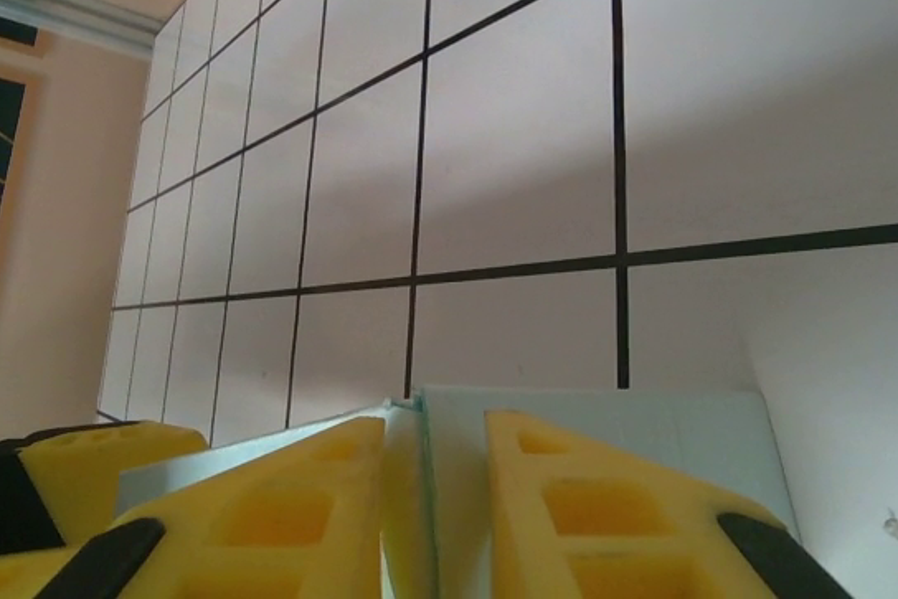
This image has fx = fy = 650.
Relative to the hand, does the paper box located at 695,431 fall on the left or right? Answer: right
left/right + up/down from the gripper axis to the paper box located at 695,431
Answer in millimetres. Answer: 52 millimetres to the right and 24 millimetres down
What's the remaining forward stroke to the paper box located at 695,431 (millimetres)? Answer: approximately 27 millimetres
